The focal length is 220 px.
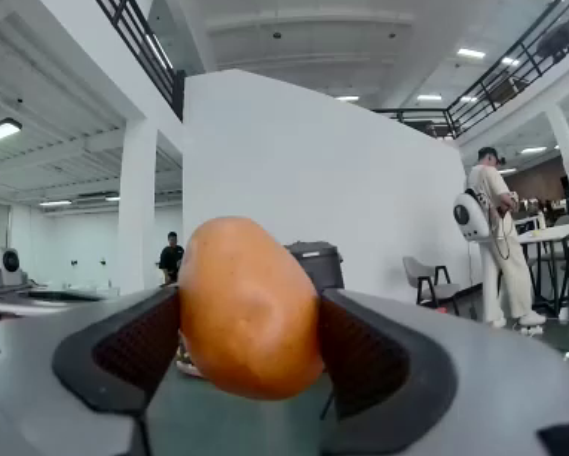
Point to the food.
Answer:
(250,306)

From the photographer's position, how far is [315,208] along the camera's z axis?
2546 mm

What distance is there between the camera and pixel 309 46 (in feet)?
15.387

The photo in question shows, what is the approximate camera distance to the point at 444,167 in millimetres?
2773

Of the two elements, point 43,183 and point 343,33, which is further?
point 343,33

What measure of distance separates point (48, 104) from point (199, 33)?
3474 millimetres

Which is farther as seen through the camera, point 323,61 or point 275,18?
point 323,61

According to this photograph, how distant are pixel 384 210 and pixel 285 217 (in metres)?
1.188

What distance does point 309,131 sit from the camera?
2.582 m

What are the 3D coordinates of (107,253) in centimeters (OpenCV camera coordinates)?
(-419.0, 80.3, 451.0)

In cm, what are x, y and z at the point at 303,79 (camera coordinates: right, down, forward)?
(72.4, -449.7, 594.4)

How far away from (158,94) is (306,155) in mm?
1813

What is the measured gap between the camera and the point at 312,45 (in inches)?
182.48

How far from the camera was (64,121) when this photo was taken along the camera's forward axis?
4.990ft

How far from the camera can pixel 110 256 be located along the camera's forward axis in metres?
4.520

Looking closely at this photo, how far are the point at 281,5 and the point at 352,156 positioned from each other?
4116mm

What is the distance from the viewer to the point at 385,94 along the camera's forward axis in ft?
21.944

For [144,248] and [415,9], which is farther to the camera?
[415,9]
